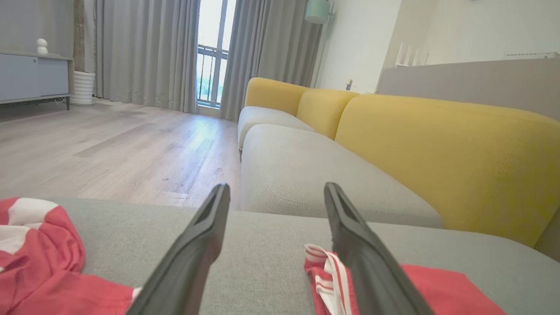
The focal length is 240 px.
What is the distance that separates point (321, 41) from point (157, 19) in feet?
7.324

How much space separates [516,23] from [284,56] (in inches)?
108.36

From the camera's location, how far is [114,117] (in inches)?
95.41

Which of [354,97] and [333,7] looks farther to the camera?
[333,7]

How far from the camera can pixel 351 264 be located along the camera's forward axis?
0.076 metres

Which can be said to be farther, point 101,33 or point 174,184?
point 101,33

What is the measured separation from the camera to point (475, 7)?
142.9 centimetres

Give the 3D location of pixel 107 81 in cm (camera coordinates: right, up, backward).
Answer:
(-236.1, 103.6, -325.7)

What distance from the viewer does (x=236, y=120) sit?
3.633 m

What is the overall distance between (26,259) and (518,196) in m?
0.987

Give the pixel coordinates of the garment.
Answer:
(433,299)

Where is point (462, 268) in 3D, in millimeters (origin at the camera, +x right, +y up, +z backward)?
(282, -172, -359)

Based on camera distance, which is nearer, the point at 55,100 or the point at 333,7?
the point at 55,100

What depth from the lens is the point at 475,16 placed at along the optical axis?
1.418 meters

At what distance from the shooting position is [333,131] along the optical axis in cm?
179.9

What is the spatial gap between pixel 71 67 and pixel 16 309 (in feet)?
9.812

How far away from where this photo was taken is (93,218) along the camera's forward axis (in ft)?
1.062

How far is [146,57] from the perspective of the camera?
324.4cm
